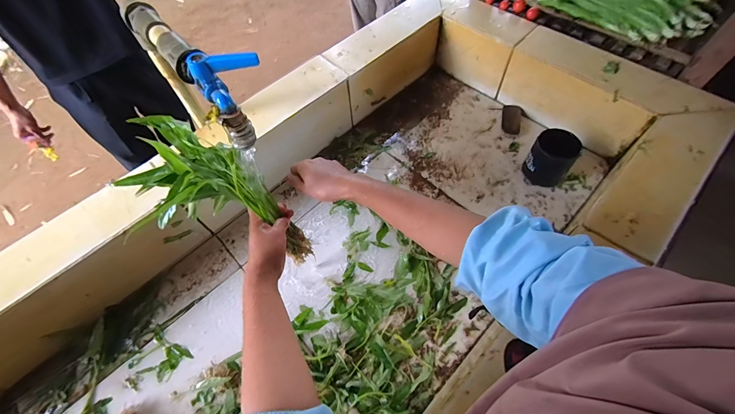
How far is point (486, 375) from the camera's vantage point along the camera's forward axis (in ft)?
1.233

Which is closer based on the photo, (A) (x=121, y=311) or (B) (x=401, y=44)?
(A) (x=121, y=311)

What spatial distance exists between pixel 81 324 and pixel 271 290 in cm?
39.8

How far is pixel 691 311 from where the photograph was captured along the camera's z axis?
0.679ft

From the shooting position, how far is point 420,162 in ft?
2.342

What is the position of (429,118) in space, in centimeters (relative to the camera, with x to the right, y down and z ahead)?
(14.8, -21.4, 77.3)

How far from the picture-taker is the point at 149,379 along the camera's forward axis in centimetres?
51.8

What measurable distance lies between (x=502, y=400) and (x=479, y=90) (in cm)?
72.3

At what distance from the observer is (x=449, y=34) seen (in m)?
0.758

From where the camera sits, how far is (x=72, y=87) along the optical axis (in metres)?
0.916

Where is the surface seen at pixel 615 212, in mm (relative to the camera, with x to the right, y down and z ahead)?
(370, 8, 478)

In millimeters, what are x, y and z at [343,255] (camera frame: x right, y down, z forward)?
(-46, 92, 614)

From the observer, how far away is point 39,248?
0.486 meters

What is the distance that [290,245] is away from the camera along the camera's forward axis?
480 mm

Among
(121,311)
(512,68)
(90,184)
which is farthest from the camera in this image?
(90,184)

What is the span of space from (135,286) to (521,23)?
0.941m

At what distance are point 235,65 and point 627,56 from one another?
0.718 meters

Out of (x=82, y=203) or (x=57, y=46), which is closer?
(x=82, y=203)

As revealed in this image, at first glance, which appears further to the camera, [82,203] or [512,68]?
[512,68]

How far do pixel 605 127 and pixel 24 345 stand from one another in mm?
1079

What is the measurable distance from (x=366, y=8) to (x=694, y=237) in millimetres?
1816

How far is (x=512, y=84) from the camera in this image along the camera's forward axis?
2.371 feet

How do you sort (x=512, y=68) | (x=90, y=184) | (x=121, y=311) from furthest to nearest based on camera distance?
(x=90, y=184), (x=512, y=68), (x=121, y=311)
